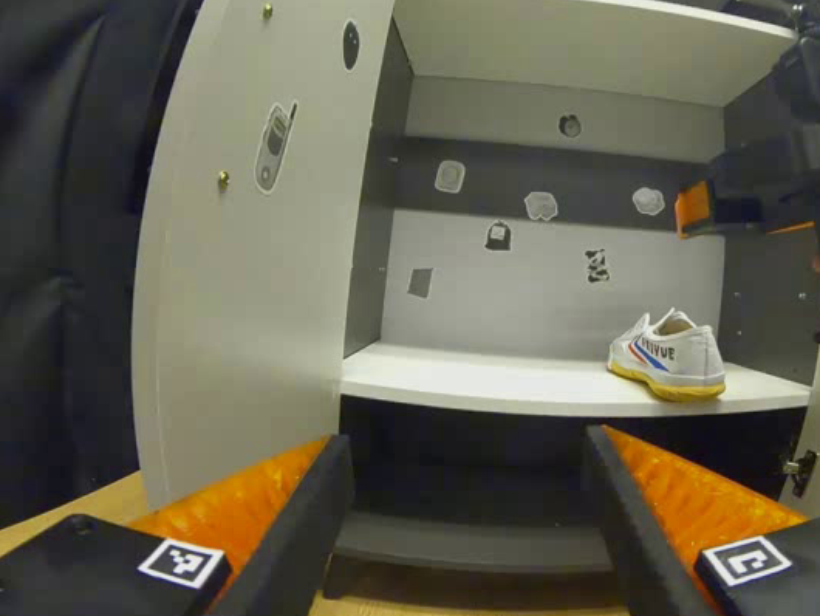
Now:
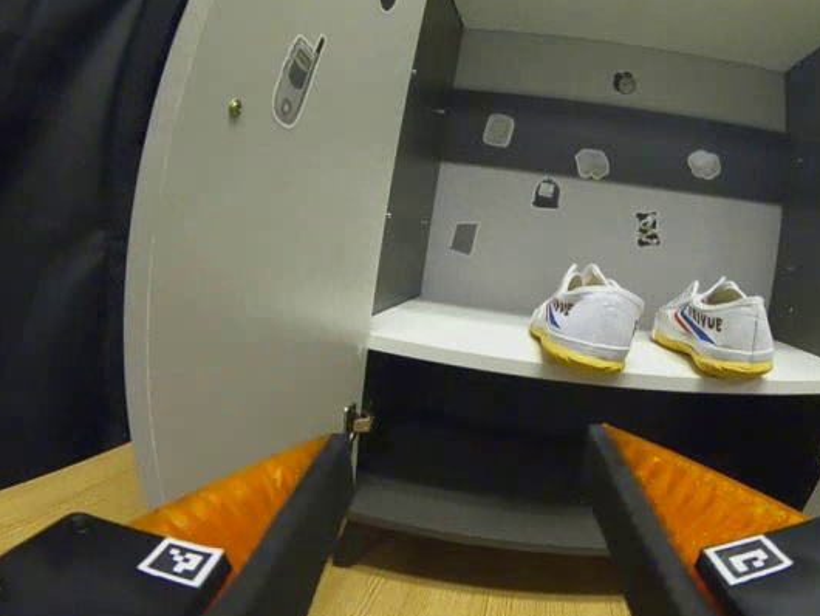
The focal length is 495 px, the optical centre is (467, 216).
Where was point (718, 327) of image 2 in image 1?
[671, 356]
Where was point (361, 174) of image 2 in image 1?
[328, 227]
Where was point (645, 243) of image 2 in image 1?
[595, 279]
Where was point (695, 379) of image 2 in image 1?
[652, 405]
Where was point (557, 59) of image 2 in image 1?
[504, 104]
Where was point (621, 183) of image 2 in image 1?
[569, 223]
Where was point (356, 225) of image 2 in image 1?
[325, 276]
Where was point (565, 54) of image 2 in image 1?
[511, 99]
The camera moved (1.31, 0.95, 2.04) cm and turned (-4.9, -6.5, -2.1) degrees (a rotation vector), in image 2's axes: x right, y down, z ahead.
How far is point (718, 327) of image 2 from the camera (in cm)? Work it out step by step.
Match in image 1: (671, 356)
Lens distortion: too large to triangulate
Depth by eye ≈ 36.4 cm
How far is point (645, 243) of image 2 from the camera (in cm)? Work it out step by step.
Match in image 1: (595, 279)
Lens distortion: too large to triangulate
Depth by eye ≈ 64.9 cm
